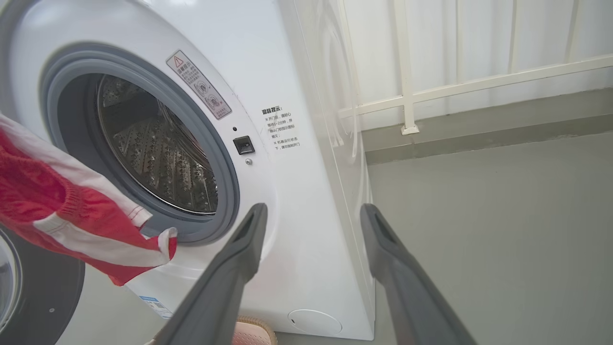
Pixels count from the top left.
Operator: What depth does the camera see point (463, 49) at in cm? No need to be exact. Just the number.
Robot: 83
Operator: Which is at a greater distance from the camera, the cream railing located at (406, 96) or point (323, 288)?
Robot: cream railing located at (406, 96)
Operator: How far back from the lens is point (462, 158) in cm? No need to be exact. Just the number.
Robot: 89
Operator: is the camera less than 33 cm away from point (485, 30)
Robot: no
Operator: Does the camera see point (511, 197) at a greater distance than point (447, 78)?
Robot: no
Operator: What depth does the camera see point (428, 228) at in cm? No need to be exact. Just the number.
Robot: 67
